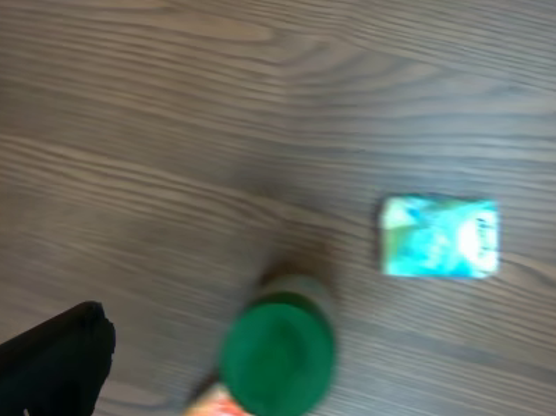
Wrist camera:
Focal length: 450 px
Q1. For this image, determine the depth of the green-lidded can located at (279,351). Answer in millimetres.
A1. about 241 mm

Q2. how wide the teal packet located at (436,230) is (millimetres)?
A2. about 51 mm

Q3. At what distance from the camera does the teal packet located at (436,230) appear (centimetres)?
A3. about 29.6 cm

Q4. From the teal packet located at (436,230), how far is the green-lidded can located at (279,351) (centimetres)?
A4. about 12.5 cm

